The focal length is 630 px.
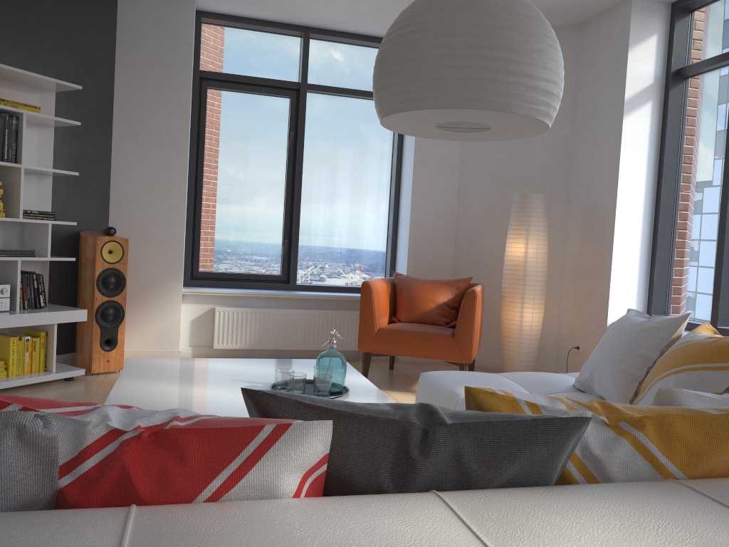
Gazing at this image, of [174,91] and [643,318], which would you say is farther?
[174,91]

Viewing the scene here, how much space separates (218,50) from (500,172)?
9.00ft

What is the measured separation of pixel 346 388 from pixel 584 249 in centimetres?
309

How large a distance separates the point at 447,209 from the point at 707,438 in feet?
15.8

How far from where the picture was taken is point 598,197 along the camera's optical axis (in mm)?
4917

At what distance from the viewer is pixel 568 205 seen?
531cm

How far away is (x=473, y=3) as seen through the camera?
1760 mm

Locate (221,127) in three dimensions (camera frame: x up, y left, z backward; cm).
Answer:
(131, 129, -569)

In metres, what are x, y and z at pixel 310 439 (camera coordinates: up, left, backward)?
(-0.22, 0.07, -0.85)

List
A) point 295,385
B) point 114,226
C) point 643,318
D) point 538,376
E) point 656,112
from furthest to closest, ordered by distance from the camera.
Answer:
point 114,226, point 656,112, point 538,376, point 643,318, point 295,385

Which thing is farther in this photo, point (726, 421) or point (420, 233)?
point (420, 233)

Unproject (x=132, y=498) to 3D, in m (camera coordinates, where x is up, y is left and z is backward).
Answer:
(-0.31, 0.32, -0.86)

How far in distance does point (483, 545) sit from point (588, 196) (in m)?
4.70

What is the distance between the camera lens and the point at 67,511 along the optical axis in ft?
2.55

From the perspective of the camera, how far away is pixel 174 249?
17.1 ft

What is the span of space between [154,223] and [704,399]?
466 centimetres

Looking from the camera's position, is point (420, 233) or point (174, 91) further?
point (420, 233)

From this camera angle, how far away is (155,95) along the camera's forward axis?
5091 millimetres

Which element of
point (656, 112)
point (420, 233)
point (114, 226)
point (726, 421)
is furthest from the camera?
point (420, 233)

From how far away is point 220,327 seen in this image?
5373 mm

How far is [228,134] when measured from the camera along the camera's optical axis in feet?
18.7

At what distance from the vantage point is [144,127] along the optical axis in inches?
200

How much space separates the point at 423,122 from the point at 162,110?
3.72 meters
